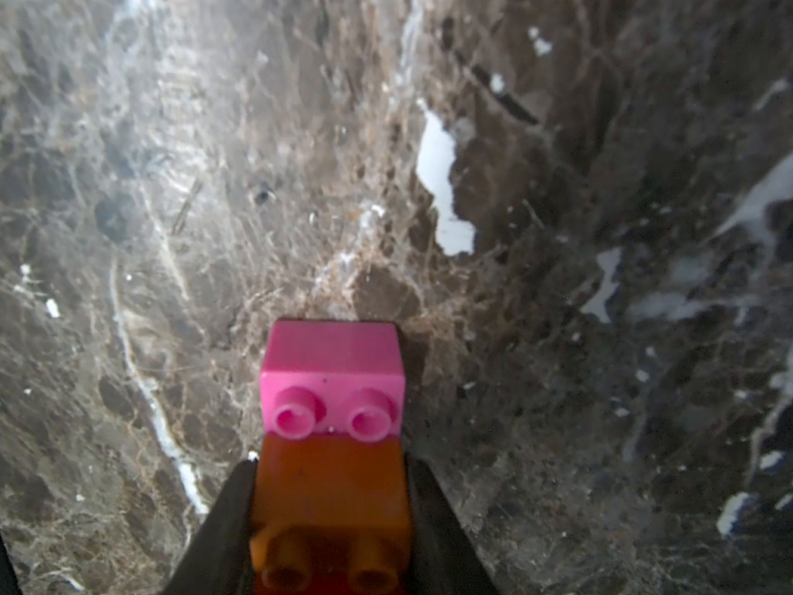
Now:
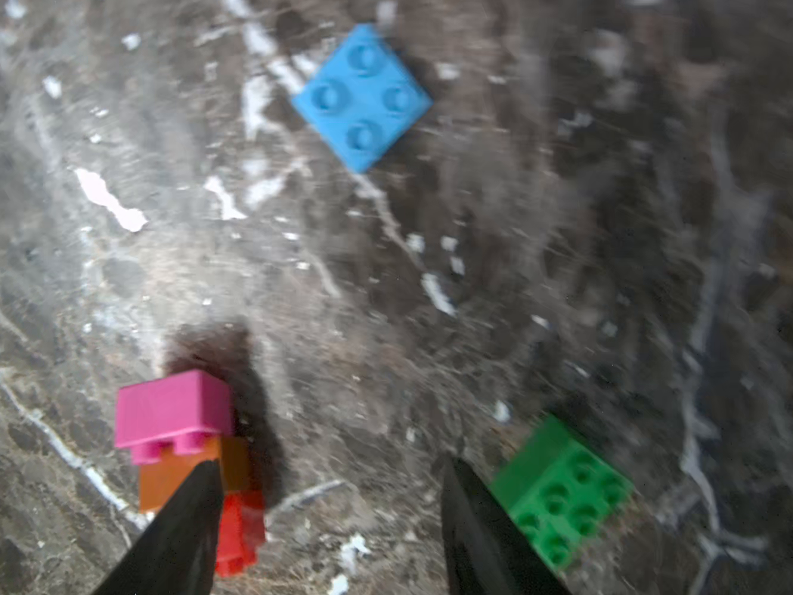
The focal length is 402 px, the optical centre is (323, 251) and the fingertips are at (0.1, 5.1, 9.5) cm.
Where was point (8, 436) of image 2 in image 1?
[96, 387]
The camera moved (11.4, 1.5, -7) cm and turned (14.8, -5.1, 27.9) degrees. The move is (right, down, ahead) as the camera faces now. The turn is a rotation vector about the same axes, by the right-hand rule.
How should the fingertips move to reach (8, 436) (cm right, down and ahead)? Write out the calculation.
In image 1: (96, 387)
Lens distortion: small
With the camera's turn undone = (96, 387) rotated by (-14.8, 5.1, -27.9) degrees = (233, 604)
Parallax in x = 233 - 8 = 225 px
Pixels from centre = 233 - 323 = -90 px
Depth = (focal length · move right - pixels from centre · move ahead) / parallax = (402 · 11.4 - (-90) · (-7)) / 225 = (4582.8 - 630) / 225 = 3952.8 / 225 = 17.6 cm
Right of the camera ≈ -13.8 cm
Down from the camera ≈ 7.6 cm
Offset = (right, down, depth) - fingertips = (-13.8, 7.6, 17.6) - (0.1, 5.1, 9.5) = (-13.9, 2.5, 8.1) cm
Between the fingers? no
